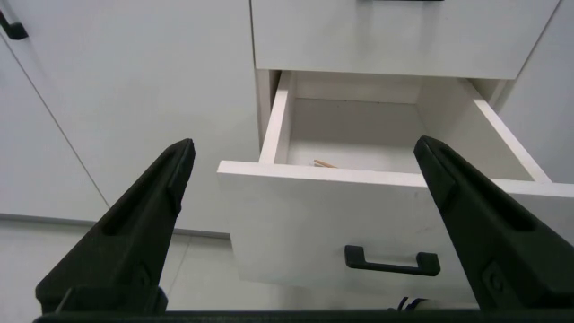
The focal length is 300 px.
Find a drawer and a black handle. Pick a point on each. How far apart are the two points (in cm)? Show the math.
Drawer: pixel (467, 39), depth ≈ 39.0 cm
Black handle: pixel (427, 259), depth ≈ 33.3 cm
Offset across the image ≈ 28.9 cm
Depth offset = 39.0 − 33.3 = 5.7 cm
Total distance = √(offset across the image² + depth offset²) = √(28.9² + 5.7²) = 29.5 cm
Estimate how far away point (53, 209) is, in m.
0.73
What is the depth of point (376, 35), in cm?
39.7
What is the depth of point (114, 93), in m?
0.49
